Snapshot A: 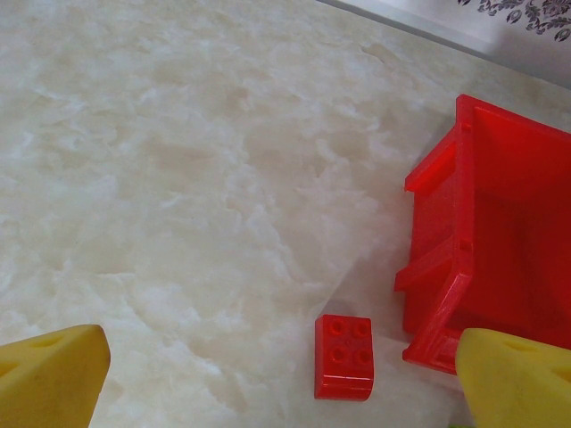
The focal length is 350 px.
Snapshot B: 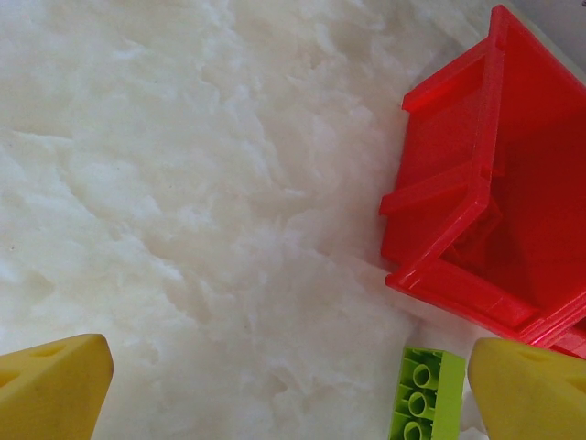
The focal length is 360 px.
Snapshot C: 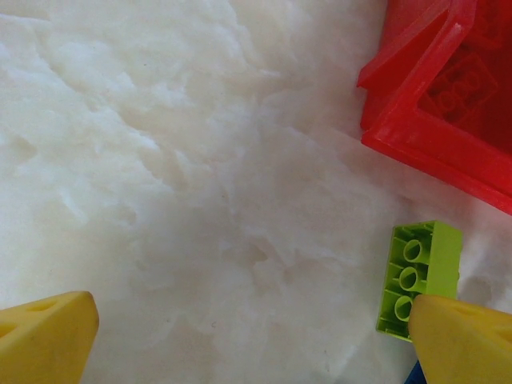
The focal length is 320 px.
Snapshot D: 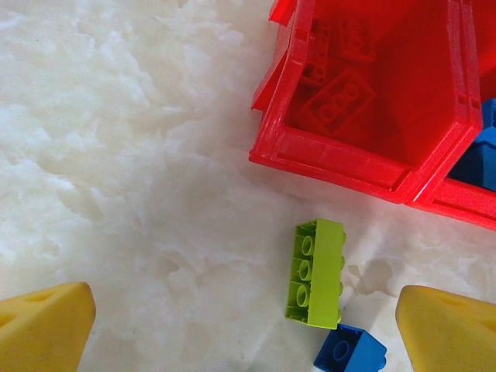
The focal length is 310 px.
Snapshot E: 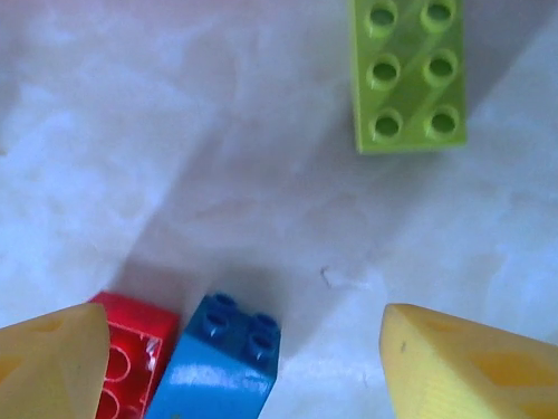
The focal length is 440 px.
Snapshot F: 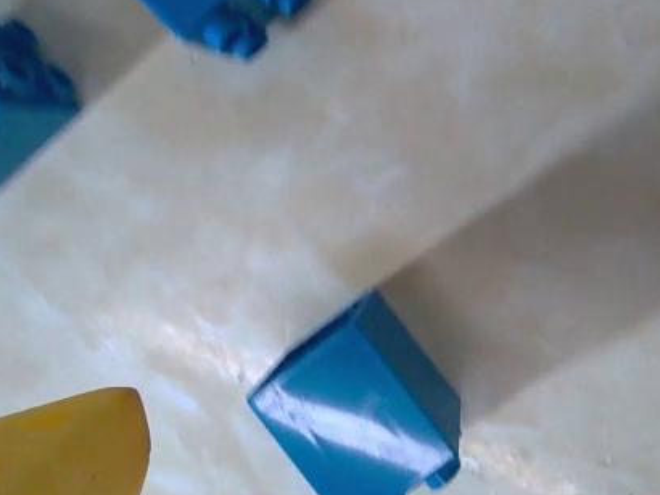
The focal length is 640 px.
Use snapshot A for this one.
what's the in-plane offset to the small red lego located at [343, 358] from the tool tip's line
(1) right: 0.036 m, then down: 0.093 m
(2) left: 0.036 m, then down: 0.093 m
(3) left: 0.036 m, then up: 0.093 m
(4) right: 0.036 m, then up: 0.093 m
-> 1
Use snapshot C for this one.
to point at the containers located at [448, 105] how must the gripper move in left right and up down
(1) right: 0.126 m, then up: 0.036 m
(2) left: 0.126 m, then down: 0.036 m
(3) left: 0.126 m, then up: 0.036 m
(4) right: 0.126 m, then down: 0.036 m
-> 1
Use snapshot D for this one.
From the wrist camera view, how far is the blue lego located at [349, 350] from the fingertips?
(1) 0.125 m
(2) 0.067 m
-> 1
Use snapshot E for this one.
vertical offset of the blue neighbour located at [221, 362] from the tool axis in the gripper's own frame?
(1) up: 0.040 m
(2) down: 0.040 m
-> 2
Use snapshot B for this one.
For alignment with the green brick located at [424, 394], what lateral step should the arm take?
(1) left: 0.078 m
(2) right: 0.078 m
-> 2
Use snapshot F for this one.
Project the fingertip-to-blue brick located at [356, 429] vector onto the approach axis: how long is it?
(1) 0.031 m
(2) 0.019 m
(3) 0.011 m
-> 1
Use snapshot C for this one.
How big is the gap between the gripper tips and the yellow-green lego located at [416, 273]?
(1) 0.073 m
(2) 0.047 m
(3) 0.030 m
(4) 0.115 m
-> 4
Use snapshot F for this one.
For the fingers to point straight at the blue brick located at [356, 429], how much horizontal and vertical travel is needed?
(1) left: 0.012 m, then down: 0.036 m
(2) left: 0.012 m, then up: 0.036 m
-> 1
